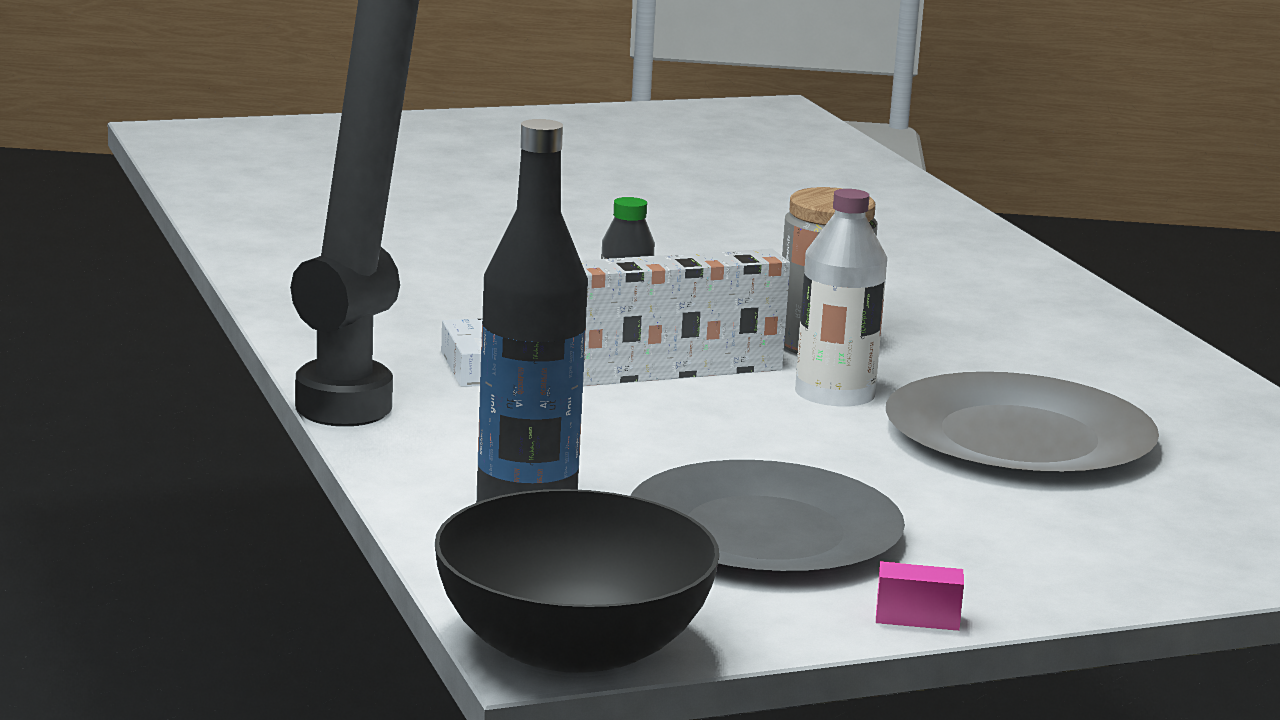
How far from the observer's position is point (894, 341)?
7.631 feet

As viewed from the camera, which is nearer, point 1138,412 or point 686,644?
point 686,644

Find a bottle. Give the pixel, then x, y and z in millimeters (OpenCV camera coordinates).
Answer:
[533, 335], at (-76, -18, 1825)

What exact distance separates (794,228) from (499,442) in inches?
19.07

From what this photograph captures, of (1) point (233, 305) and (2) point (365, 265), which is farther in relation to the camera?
(1) point (233, 305)

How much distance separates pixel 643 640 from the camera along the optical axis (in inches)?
64.06

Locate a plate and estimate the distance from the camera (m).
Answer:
(780, 513), 1.927 m

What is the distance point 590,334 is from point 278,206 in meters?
0.586

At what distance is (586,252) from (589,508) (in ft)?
2.580

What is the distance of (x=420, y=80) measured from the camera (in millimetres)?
4961

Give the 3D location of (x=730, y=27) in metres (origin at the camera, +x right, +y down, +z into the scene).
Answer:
(0.132, -0.483, 3.698)

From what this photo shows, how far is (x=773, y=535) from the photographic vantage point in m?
1.888

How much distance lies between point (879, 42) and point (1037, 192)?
4.435 ft

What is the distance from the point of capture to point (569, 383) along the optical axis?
1.851 metres

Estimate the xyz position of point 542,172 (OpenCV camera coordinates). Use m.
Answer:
(-0.069, -0.133, 1.808)

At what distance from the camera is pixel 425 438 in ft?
6.703

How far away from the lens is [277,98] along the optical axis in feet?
16.368

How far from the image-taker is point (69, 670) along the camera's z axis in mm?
2978

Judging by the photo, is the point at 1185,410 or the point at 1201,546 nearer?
the point at 1201,546
